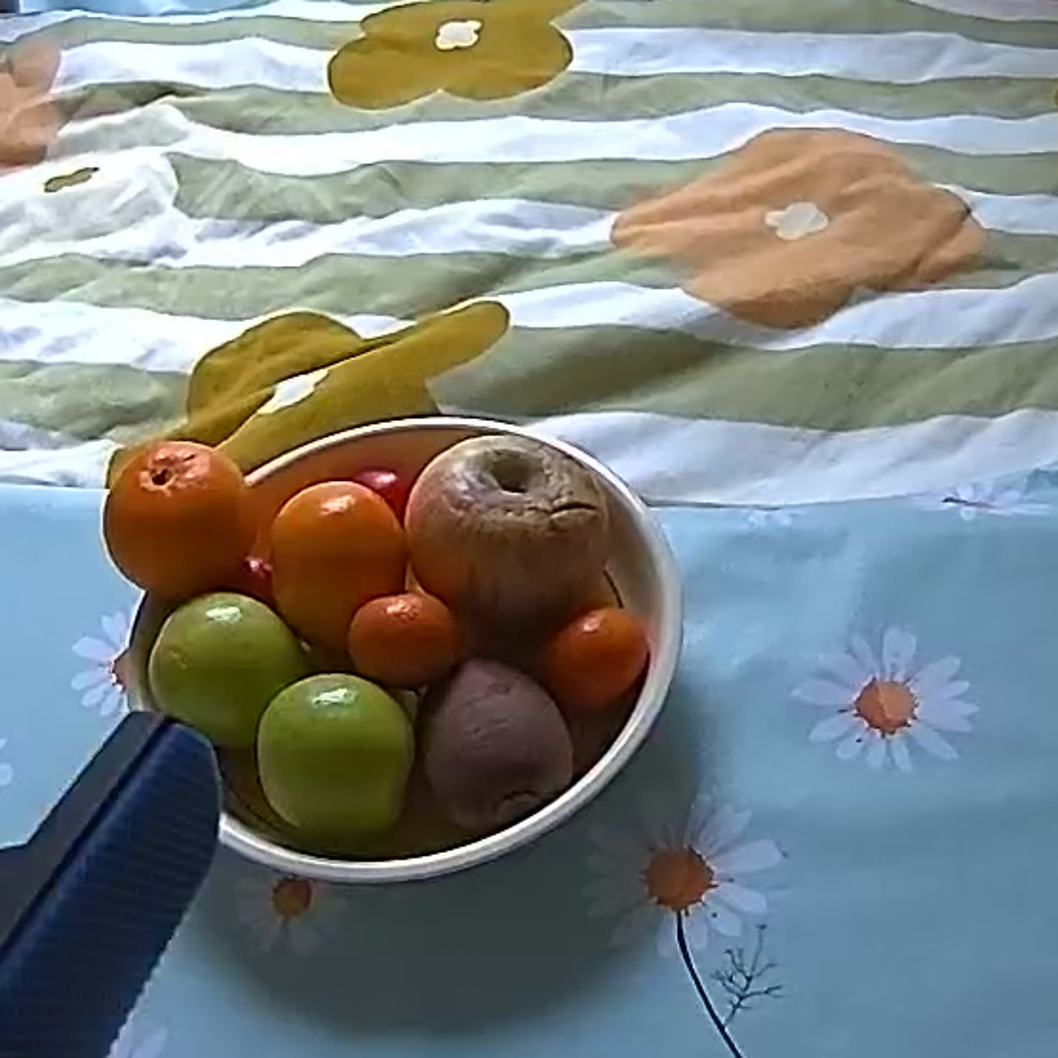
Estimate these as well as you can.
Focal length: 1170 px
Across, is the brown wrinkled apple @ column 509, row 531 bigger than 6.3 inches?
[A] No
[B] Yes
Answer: [A]
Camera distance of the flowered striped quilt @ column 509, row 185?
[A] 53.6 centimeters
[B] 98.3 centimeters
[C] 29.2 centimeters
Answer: [B]
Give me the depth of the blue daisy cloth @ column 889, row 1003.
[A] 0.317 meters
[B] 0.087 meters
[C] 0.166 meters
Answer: [A]
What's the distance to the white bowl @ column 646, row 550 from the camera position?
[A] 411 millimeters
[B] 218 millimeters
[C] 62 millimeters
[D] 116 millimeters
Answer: [A]
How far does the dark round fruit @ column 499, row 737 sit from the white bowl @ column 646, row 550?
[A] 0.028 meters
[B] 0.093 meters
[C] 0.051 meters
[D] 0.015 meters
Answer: [B]
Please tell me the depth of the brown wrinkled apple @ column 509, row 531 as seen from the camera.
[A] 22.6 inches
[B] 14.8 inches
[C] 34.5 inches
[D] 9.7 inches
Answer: [B]
